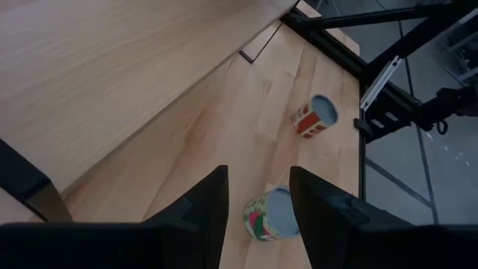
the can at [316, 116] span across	5.6 centimeters
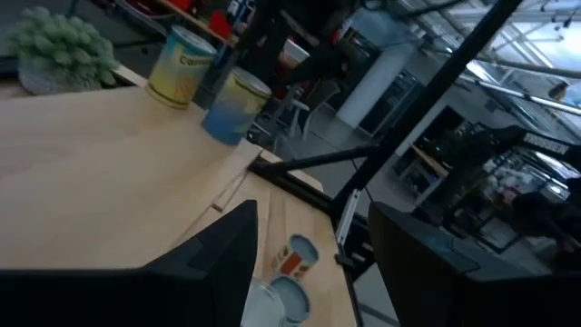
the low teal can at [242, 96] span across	6.2 centimeters
